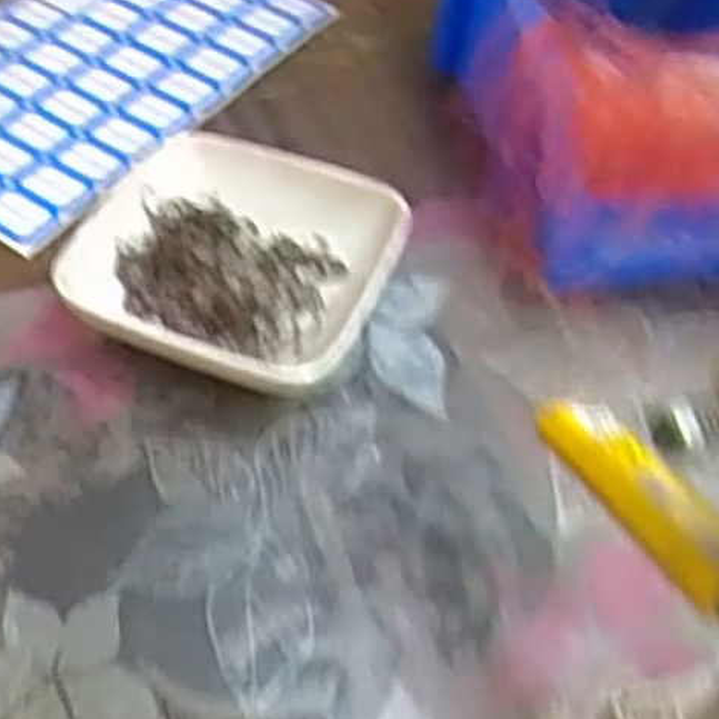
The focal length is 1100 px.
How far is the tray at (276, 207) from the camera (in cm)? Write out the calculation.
Opposite edges: (94, 209), (375, 310)
Physical size ≈ 10.1 cm
Size in the image = √((375 - 94)² + (310 - 209)²) = 299 px
Depth = focal length · physical size / size in the image = 1100 · 10.1 / 299 = 37.2 cm
